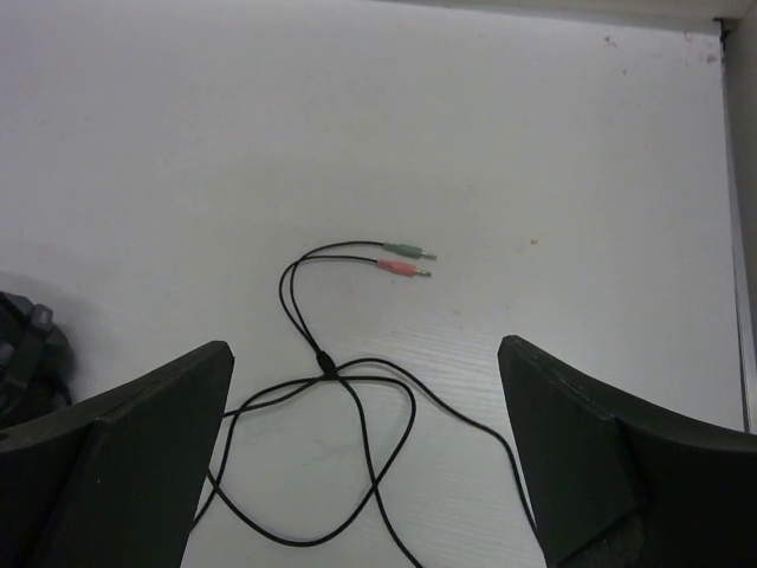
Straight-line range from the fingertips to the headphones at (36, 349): 31.1 centimeters.
